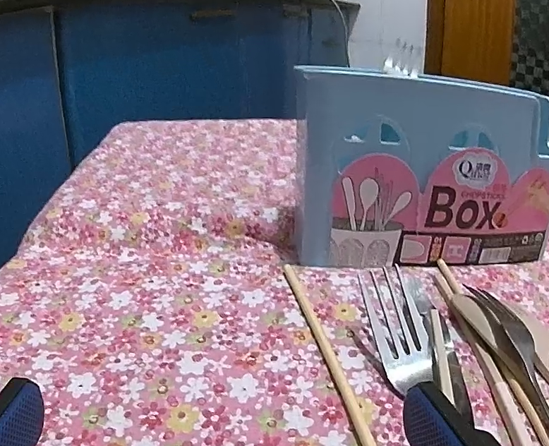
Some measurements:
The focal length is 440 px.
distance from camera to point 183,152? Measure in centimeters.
42.8
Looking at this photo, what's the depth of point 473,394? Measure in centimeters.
16.4
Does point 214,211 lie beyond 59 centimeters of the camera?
no
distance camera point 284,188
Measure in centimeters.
35.1
